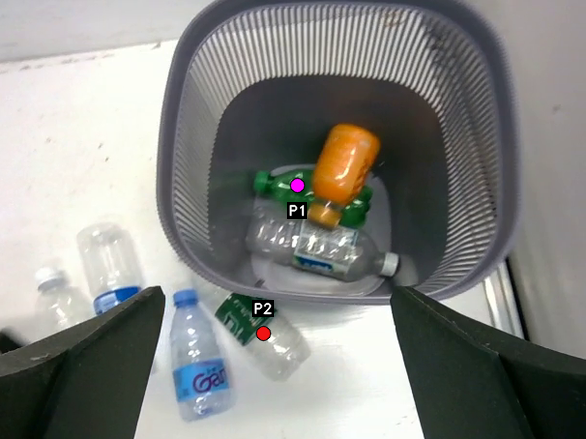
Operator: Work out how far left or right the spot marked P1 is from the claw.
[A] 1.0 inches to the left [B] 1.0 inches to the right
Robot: [B] 1.0 inches to the right
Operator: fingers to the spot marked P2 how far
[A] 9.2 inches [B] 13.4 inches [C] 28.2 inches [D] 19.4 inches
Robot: [B] 13.4 inches
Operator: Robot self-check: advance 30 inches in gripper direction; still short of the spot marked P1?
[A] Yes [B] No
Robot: [B] No
